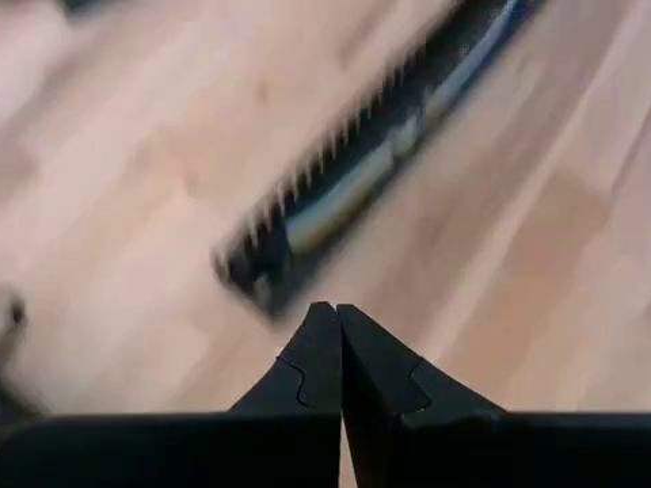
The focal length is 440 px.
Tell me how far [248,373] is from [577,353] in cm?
22.8

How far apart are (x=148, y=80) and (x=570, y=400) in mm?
378

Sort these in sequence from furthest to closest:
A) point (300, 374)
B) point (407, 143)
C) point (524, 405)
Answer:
point (407, 143), point (524, 405), point (300, 374)

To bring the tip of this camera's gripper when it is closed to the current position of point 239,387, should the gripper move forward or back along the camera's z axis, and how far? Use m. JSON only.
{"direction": "forward", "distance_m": 0.164}

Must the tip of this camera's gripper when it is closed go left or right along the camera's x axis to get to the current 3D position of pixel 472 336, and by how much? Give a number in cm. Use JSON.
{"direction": "right", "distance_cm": 9.7}

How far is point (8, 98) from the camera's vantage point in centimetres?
30.3

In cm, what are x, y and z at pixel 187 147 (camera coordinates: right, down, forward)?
(-10.0, -7.0, 31.4)

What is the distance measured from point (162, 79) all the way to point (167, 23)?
51mm

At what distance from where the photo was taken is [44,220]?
283 mm

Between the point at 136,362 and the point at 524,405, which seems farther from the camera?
the point at 524,405

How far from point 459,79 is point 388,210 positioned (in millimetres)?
135

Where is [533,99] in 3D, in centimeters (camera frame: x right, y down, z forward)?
(17.1, -11.9, 37.3)

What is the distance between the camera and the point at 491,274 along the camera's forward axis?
1.059ft

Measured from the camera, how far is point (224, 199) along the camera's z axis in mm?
307

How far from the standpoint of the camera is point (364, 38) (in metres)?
0.365

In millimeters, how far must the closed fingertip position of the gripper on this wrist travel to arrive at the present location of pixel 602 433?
76

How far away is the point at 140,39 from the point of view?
1.091 ft

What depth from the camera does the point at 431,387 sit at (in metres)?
0.065

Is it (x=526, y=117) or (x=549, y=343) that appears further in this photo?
(x=526, y=117)

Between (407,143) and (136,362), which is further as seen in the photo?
(407,143)

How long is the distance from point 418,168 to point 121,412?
263mm

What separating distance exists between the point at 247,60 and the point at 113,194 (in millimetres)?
147

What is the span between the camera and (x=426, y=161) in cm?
34.1

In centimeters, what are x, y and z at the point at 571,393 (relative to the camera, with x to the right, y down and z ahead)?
(16.8, 10.3, 30.7)

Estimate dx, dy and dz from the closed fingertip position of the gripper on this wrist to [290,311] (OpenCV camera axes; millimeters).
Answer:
(-27, 25, 182)

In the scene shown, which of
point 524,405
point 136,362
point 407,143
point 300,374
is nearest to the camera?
point 300,374

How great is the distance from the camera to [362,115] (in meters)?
0.343
